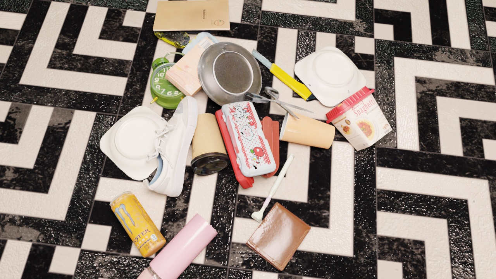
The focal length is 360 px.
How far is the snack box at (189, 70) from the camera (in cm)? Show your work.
Endpoints: (217, 41), (174, 85)
Real span ~ 15.6 cm
Apparent span = sqrt((217 - 174)**2 + (85 - 41)**2) = 62 px
Depth = focal length * real span / apparent span = 360 * 15.6 / 62 = 90.6 cm
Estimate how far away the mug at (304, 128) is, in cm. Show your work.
Endpoints: (281, 126), (334, 136)
Real span ~ 13.3 cm
Apparent span = sqrt((334 - 281)**2 + (136 - 126)**2) = 54 px
Depth = focal length * real span / apparent span = 360 * 13.3 / 54 = 88.7 cm
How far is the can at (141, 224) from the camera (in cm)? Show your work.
Endpoints: (118, 195), (156, 251)
Real span ~ 15.1 cm
Apparent span = sqrt((156 - 118)**2 + (251 - 195)**2) = 68 px
Depth = focal length * real span / apparent span = 360 * 15.1 / 68 = 79.9 cm
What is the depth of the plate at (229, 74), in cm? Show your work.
Endpoints: (197, 73), (261, 73)
Real span ~ 16.0 cm
Apparent span = 261 - 197 = 64 px
Depth = focal length * real span / apparent span = 360 * 16.0 / 64 = 90.0 cm
